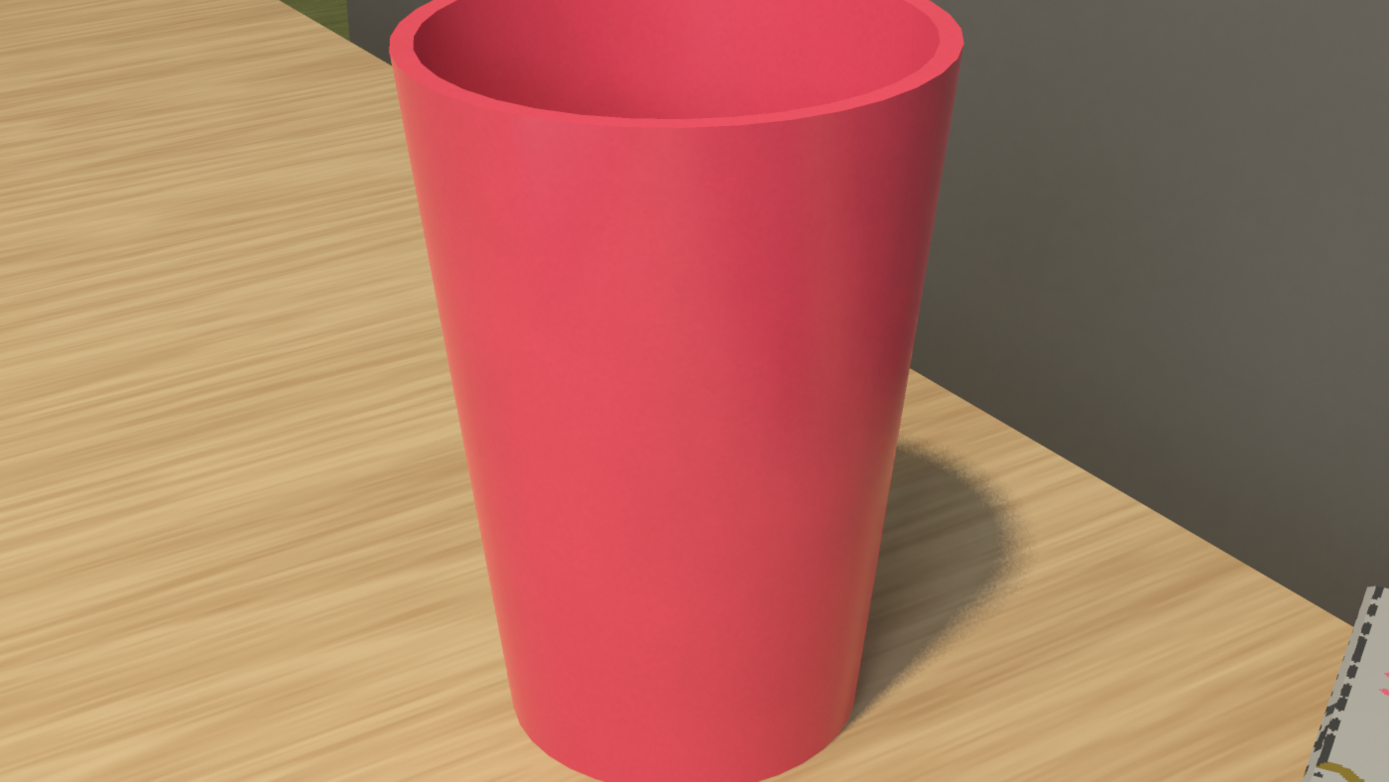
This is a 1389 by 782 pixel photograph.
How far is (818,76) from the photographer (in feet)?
0.977

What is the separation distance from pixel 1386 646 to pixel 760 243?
0.288 ft

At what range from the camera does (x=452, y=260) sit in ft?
0.860

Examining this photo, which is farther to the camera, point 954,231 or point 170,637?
point 954,231

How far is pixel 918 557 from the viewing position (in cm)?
34.8

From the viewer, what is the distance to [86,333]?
16.89 inches

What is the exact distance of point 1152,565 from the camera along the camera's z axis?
34.5 centimetres

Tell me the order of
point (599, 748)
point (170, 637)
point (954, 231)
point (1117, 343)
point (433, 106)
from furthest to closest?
point (954, 231) → point (1117, 343) → point (170, 637) → point (599, 748) → point (433, 106)

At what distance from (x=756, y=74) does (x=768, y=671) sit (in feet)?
0.284

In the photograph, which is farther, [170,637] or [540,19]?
[170,637]

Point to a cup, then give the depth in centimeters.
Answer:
[679, 347], 25.2 centimeters

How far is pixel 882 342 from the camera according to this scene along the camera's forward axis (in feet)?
0.873

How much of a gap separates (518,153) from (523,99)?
5.6 centimetres

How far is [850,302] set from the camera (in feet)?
0.843

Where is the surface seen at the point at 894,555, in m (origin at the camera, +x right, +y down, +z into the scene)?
(0.033, 0.028, 0.348)

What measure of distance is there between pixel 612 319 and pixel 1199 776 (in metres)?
0.111

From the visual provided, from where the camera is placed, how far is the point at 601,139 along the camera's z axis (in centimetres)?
23.8

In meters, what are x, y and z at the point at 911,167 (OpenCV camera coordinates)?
(0.027, -0.027, 0.255)
